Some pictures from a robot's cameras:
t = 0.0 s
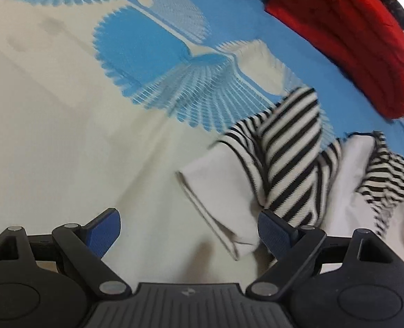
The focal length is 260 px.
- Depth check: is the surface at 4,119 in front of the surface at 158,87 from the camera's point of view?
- yes
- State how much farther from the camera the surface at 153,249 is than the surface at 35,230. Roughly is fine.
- approximately 0.04m
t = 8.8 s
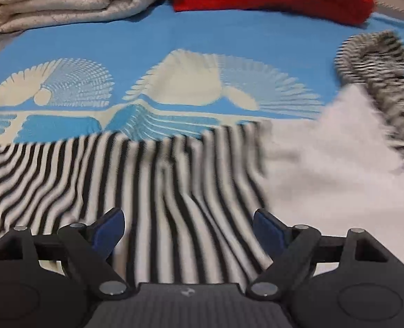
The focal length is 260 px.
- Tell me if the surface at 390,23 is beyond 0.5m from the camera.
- yes
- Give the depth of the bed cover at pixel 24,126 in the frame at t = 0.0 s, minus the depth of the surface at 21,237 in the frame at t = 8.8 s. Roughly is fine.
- 0.11m
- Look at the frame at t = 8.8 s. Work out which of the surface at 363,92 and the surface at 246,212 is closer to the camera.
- the surface at 246,212
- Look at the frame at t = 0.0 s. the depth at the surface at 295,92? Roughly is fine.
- approximately 0.31m
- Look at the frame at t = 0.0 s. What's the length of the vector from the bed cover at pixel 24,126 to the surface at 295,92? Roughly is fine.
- approximately 0.31m
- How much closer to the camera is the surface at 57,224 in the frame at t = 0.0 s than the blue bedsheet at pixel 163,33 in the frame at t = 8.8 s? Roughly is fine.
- 0.31m
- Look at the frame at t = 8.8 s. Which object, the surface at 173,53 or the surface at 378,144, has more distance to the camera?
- the surface at 173,53
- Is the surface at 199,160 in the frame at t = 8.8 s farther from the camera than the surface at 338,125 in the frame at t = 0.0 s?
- no
